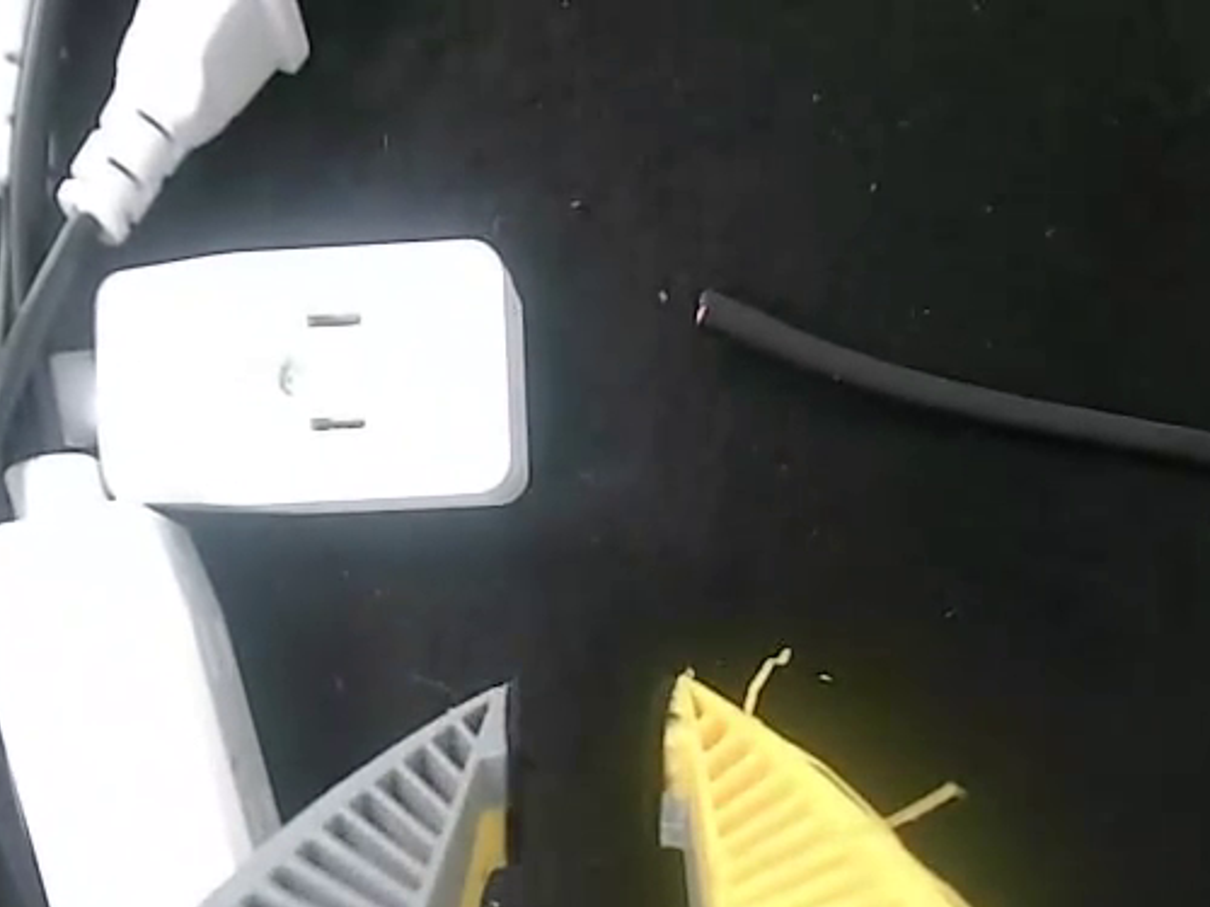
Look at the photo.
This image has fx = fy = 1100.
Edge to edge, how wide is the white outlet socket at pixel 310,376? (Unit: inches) About 1.2 in across.
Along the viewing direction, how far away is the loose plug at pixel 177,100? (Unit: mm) That's 133 mm.
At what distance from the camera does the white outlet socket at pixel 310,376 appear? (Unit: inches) Estimated at 5.1 in.
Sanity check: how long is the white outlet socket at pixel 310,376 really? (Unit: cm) It's about 5.0 cm long.
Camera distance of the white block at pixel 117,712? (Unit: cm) The depth is 11.9 cm.
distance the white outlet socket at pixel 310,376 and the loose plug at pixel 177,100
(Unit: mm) Close to 38 mm.
